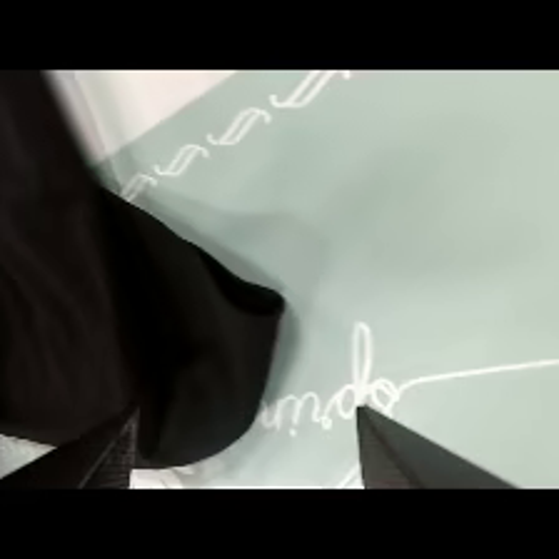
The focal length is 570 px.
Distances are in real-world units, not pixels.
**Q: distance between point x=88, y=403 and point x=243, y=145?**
201mm

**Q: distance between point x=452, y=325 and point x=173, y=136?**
151mm

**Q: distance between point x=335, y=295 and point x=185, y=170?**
93mm

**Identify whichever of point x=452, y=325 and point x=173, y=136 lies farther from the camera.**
point x=173, y=136

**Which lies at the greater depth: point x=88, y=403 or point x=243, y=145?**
point x=88, y=403

